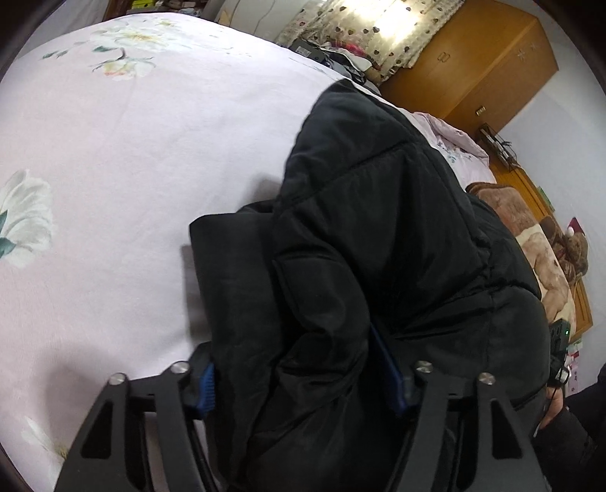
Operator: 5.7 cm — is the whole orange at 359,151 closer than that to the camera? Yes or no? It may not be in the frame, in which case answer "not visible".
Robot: not visible
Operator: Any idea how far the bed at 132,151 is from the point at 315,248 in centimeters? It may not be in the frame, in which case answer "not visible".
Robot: 12.5
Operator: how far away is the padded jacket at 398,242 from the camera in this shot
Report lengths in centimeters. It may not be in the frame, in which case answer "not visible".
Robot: 10.2
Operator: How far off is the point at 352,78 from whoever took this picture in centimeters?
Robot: 109.7
